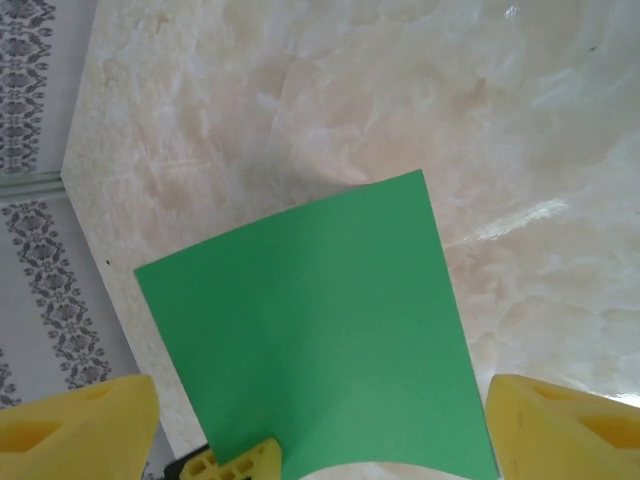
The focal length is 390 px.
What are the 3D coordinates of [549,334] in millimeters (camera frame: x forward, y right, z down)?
(190, 112, 44)

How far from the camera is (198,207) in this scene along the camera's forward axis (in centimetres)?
39.8

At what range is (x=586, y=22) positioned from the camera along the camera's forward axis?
151 millimetres

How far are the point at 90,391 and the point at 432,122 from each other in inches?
7.41

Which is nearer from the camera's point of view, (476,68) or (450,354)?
(476,68)

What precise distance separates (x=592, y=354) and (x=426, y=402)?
0.10m

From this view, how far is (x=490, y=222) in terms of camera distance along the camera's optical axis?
0.20 meters

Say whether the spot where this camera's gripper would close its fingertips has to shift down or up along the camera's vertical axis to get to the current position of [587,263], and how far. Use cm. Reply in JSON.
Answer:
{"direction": "up", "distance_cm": 2.7}

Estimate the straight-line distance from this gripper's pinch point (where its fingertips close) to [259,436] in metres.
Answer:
0.18

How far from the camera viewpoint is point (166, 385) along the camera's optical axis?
24.22 inches

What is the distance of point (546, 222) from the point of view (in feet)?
0.59

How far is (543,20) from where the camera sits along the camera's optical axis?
0.526ft

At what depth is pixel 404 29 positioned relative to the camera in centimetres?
20.2

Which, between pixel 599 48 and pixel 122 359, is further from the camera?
pixel 122 359

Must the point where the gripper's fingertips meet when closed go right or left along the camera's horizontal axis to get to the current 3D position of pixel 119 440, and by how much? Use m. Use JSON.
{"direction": "left", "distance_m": 0.041}

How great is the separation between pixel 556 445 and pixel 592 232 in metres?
0.13

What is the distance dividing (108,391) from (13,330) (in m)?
0.74

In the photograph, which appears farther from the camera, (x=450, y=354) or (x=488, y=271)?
(x=450, y=354)

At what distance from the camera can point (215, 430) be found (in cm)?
23.3

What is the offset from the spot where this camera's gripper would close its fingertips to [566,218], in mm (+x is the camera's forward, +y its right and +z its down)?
(79, 108, -47)

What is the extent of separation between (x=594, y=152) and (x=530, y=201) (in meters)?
0.03

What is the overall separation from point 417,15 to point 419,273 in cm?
13.7

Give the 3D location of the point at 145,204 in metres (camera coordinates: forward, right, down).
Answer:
(0.491, -0.220, -0.050)

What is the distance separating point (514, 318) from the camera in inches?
7.88

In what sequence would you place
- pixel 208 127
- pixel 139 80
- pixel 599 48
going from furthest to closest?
pixel 139 80, pixel 208 127, pixel 599 48

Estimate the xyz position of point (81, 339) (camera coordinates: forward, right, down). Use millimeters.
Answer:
(691, -424, 169)

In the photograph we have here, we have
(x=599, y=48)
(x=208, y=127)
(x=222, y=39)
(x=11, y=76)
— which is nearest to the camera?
(x=599, y=48)
